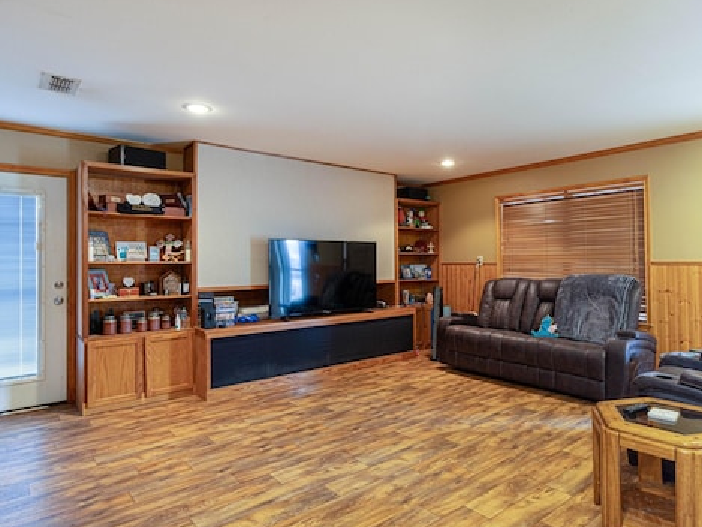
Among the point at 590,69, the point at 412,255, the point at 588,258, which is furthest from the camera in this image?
the point at 412,255

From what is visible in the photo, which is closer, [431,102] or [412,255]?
[431,102]

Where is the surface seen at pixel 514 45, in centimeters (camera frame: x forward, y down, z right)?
(237, -117, 88)

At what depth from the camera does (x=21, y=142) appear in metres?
4.15

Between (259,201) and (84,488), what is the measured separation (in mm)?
2958

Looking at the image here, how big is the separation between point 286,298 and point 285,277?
221 mm

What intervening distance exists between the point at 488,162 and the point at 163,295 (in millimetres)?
3769

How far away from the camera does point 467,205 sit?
6.18m

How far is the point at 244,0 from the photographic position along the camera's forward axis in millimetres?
2066

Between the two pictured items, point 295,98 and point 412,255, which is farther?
point 412,255

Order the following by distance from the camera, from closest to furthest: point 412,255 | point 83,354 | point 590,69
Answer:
point 590,69 → point 83,354 → point 412,255

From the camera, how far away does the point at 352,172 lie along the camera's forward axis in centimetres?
563

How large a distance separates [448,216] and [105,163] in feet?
13.9

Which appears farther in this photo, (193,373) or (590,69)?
(193,373)

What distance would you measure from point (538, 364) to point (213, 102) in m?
3.51

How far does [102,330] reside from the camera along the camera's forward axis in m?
4.27

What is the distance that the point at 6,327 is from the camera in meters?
4.09

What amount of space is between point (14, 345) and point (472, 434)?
12.5 feet

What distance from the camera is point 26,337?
4.16 meters

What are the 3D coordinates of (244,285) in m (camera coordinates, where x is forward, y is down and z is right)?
(4.80, 0.22, -1.07)

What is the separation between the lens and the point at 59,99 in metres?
3.40

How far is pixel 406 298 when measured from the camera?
6.47 metres

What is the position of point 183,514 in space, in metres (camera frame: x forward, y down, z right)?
(2.36, 1.25, -0.82)
